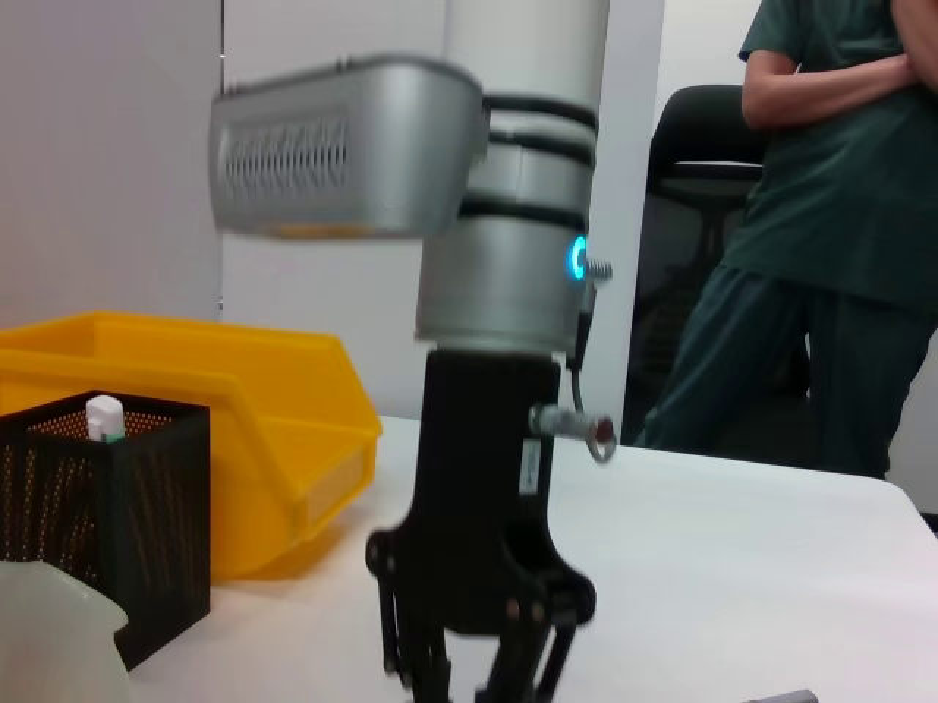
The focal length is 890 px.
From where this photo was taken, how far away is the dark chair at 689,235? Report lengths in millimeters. Depth: 2319 mm.
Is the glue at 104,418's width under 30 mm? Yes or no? Yes
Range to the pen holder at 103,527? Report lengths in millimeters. About 386 mm.
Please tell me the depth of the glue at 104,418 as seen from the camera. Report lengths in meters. Close to 0.379 m.
